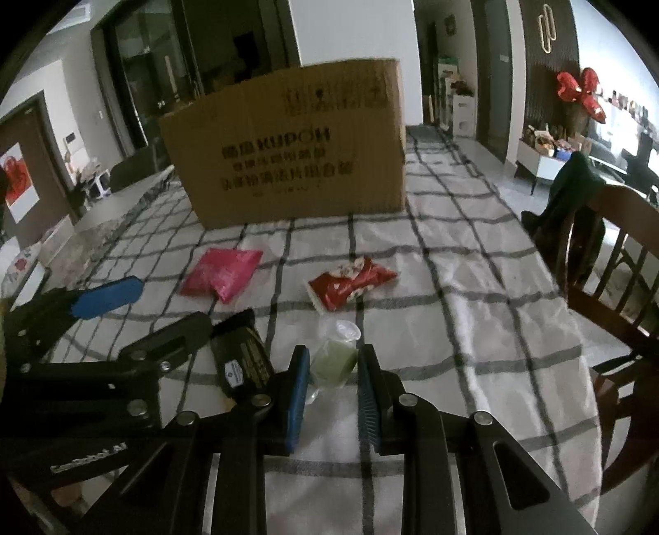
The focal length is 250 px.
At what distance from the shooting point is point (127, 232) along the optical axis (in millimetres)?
353

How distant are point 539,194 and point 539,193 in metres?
0.03

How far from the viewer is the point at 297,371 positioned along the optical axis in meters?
0.10

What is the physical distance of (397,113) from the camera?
164mm

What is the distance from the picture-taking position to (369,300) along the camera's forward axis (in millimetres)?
173

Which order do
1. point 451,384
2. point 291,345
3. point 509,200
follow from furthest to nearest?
1. point 509,200
2. point 291,345
3. point 451,384

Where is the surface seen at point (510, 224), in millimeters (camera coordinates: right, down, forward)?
(177, -59, 205)

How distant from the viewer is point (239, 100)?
16.0cm

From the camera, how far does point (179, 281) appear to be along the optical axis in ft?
0.73

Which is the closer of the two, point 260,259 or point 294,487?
point 294,487

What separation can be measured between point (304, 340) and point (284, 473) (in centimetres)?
8.4

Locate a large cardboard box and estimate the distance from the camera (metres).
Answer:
(288, 157), 0.202 metres

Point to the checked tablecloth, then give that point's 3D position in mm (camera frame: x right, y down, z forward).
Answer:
[474, 329], at (89, 30, 142)

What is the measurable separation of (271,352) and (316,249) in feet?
0.33

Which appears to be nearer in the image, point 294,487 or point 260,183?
point 294,487

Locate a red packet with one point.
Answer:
[350, 282]

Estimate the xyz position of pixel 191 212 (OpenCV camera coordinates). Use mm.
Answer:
(-214, -107, 331)

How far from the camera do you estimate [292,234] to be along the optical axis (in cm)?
23.9

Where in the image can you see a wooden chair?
(610, 255)

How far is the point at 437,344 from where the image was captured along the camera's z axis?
14.0cm
